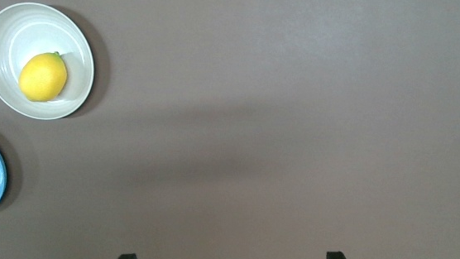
Operator: where is the lemon seen at [43, 76] relative to the plate seen at [25, 31] in camera left/right, up/down, forward/back terms?
Robot: right: 2.1 in, then down: 3.4 in, then back: 1.3 in
Operator: Is the lemon wider than what fits between fingers that open to 5.6 in?
Robot: nope
